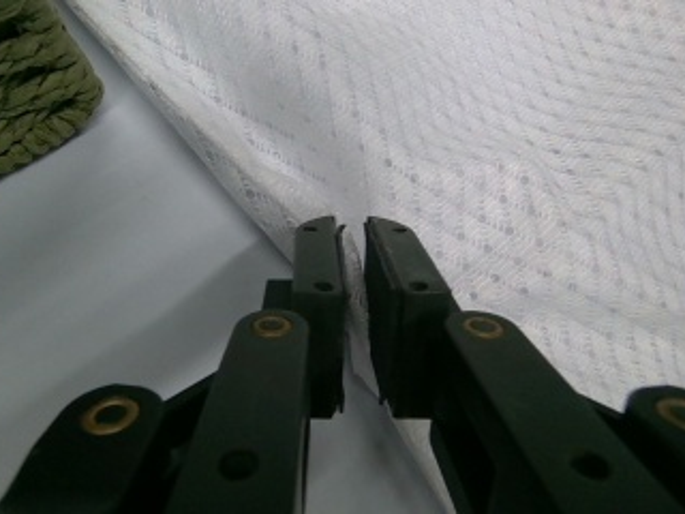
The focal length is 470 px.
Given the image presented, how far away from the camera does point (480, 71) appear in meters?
0.128

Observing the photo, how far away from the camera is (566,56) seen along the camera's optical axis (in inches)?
5.38

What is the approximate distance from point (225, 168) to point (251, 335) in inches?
1.94

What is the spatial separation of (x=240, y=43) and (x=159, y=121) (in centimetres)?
2.7

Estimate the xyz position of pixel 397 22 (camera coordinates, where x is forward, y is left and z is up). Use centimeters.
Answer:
(12.3, -1.4, 6.2)

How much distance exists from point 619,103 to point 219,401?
140 millimetres

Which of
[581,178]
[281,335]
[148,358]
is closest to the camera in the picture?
[281,335]

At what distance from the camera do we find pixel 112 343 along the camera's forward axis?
3.97 inches

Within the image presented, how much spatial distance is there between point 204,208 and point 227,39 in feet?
0.131

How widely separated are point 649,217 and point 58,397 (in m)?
0.152

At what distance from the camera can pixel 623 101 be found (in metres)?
0.138

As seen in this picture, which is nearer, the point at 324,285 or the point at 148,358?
the point at 324,285

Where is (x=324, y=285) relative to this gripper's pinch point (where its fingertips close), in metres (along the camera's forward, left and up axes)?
(-0.034, 0.007, -0.003)

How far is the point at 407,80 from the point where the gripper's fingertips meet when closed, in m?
0.050

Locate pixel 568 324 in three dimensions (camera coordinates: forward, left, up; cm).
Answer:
(11.1, -5.3, -1.6)

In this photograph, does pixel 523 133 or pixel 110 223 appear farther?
pixel 523 133

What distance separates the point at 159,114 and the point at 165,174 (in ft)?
0.050

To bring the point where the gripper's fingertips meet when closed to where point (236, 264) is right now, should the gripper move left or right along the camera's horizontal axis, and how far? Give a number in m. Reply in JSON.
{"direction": "left", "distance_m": 0.029}

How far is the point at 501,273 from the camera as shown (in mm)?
110

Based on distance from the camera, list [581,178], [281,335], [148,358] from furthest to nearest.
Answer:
[581,178] > [148,358] > [281,335]

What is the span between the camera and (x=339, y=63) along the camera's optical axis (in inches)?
4.73

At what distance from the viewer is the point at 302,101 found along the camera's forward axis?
109mm

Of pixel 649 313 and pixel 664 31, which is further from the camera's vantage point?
pixel 664 31

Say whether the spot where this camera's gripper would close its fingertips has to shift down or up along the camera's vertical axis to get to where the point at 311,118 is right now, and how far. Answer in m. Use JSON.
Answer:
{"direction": "up", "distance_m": 0.034}

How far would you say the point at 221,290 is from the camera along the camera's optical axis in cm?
10.8

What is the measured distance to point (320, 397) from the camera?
7.7 cm

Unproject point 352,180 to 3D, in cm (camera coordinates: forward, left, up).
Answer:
(10.9, -0.2, 1.8)
